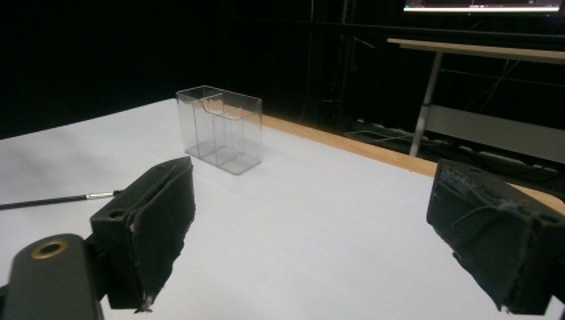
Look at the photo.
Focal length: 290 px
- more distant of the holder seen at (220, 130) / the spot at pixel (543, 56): The spot at pixel (543, 56)
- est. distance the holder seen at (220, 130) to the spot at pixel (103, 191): 17.2 cm
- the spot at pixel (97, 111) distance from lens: 118.0 cm
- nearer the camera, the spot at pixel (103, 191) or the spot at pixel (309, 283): The spot at pixel (309, 283)
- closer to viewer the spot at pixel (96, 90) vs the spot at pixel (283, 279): The spot at pixel (283, 279)
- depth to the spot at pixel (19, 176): 40.3 cm
